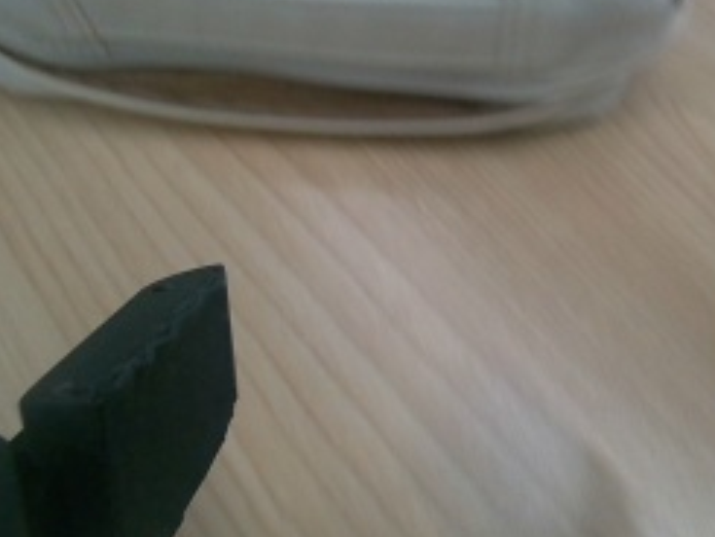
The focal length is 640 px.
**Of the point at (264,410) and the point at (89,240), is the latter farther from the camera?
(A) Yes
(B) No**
A

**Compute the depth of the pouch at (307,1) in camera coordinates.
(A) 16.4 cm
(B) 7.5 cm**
A

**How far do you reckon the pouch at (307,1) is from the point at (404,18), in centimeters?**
2.5 cm

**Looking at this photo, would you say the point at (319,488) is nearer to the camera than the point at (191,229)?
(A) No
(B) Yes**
B

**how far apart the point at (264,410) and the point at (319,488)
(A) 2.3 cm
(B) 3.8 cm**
A

